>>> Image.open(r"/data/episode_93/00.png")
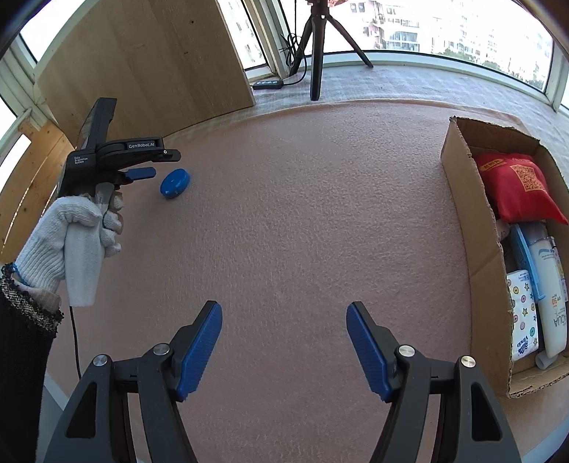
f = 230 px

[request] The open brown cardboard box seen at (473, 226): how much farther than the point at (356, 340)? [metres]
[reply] 0.055 meters
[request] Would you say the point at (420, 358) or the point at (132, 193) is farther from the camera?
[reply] the point at (132, 193)
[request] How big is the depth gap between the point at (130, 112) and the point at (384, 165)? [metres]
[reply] 0.131 meters
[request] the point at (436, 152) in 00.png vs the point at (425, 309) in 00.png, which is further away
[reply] the point at (436, 152) in 00.png
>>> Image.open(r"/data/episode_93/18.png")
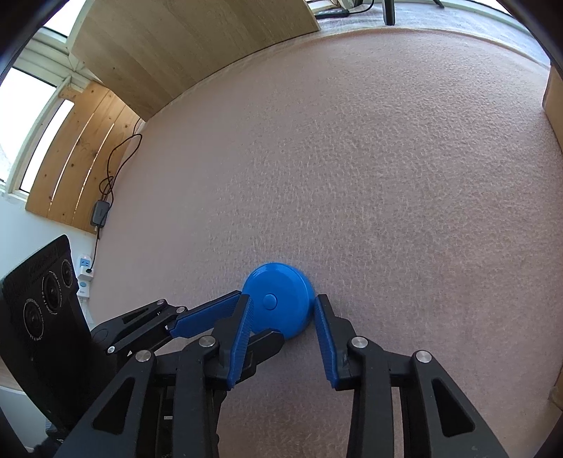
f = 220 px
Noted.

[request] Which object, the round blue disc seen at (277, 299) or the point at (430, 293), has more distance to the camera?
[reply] the round blue disc seen at (277, 299)
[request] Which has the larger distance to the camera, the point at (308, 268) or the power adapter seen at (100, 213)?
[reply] the power adapter seen at (100, 213)
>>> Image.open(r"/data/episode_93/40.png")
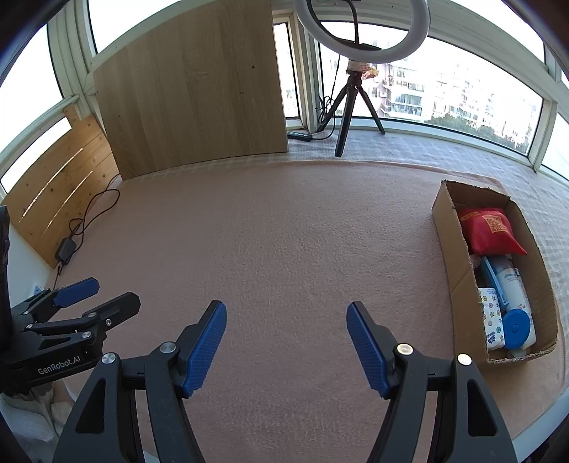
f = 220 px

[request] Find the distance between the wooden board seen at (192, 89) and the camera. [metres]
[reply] 0.370 meters
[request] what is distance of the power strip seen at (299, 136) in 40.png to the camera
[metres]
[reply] 0.493 meters
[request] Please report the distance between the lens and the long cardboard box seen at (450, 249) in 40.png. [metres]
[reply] 0.223 meters
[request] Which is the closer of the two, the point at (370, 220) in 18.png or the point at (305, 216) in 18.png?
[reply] the point at (370, 220) in 18.png
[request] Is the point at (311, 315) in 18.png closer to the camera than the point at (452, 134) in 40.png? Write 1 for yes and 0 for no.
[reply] 1
